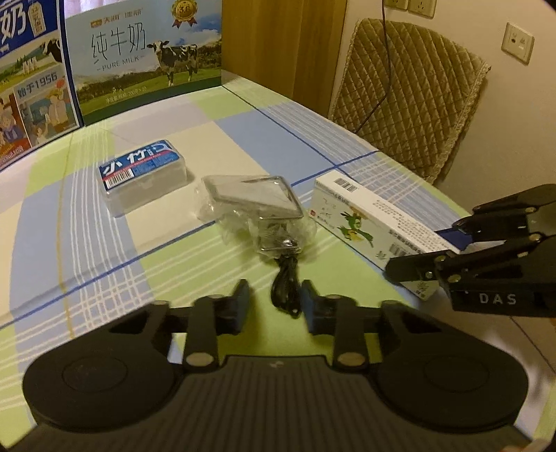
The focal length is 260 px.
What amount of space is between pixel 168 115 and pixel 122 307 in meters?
0.304

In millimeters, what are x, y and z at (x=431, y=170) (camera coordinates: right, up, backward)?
(428, 140, -612)

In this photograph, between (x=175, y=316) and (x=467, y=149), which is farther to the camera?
(x=467, y=149)

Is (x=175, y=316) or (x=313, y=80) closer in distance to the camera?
(x=175, y=316)

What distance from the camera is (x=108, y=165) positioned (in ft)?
0.686

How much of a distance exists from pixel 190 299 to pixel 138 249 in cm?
6.6

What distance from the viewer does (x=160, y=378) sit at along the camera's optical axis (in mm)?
49

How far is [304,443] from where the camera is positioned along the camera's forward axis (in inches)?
1.36

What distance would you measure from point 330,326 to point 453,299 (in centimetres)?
6.9

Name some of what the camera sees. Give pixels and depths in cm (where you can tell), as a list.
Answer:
- coiled black cable [285, 289]
- quilted chair [407, 94]: 59.0 cm
- clear plastic bag [250, 202]
- carton [365, 223]: 18.5 cm
- blue label [141, 170]: 20.7 cm

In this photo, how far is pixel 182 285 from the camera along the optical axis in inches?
6.73

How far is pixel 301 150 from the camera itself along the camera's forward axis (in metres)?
0.301

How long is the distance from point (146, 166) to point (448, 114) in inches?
26.62

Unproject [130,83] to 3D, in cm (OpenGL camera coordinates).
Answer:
(-24.5, 23.3, -34.0)

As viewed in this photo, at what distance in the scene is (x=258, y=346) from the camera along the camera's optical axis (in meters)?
0.146

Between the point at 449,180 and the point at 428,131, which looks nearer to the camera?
the point at 428,131

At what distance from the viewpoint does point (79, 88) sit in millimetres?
284

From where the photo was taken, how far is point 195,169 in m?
0.262
